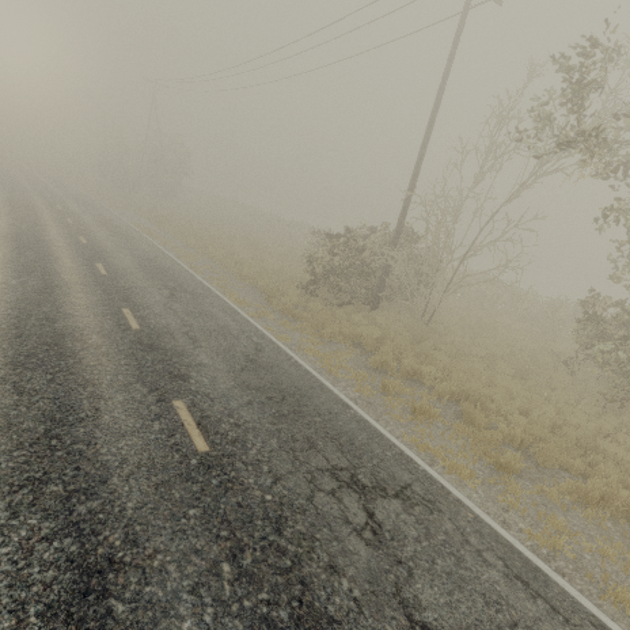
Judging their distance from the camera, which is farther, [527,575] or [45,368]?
[45,368]

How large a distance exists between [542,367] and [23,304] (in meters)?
15.7

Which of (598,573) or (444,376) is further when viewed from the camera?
(444,376)

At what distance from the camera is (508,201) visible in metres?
14.2

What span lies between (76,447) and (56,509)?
3.85ft

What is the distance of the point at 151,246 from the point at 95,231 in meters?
3.03

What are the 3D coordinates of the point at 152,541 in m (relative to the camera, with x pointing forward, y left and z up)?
(4.70, 1.80, -2.49)

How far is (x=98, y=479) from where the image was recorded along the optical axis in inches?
212

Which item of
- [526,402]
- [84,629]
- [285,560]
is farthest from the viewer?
[526,402]

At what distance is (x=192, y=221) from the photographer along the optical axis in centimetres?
3217

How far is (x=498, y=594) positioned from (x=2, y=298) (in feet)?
38.9

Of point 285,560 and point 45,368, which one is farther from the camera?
point 45,368

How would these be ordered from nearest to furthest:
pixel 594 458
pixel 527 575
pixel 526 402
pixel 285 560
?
pixel 285 560, pixel 527 575, pixel 594 458, pixel 526 402

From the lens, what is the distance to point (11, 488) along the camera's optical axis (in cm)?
497

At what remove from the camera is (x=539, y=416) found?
10.8m

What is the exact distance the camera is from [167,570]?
4.41 metres

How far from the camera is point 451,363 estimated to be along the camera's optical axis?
1392cm

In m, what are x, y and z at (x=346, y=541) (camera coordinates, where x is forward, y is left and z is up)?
(5.41, -0.38, -2.78)

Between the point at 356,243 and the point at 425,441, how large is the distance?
10064 millimetres

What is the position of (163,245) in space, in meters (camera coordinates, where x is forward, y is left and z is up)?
(22.21, 7.95, 3.66)

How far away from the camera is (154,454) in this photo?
608 centimetres

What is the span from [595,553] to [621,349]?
22.7 ft
